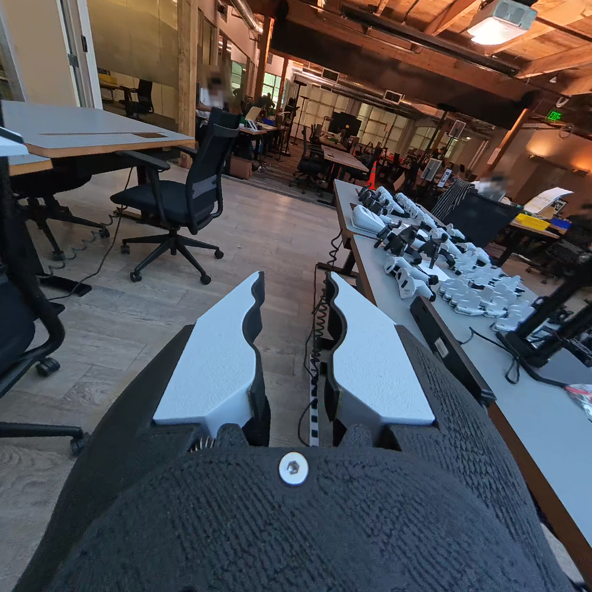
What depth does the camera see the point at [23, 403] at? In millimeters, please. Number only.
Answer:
902
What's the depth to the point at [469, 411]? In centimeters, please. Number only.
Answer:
6.4
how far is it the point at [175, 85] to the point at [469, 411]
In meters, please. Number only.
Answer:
6.702
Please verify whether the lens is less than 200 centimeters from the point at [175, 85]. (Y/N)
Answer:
N
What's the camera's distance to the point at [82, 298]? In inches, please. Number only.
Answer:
53.1
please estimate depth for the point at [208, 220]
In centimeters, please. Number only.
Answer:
169.2
